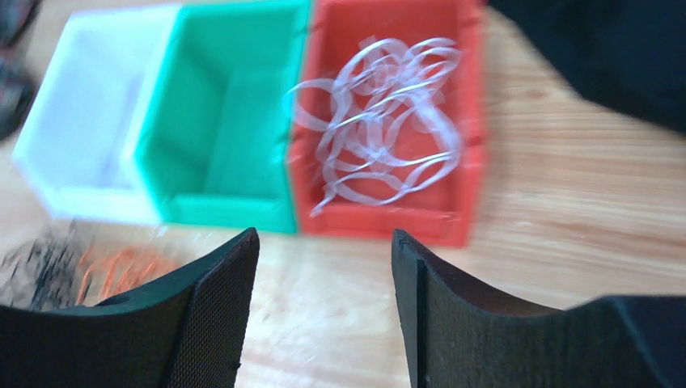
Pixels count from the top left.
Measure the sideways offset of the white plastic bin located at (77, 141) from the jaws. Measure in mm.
242 mm left
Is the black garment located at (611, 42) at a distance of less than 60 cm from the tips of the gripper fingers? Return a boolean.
true
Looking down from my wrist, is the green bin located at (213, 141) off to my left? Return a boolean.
true
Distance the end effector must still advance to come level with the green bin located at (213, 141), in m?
0.172 m
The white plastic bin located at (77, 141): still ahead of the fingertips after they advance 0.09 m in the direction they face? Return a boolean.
true
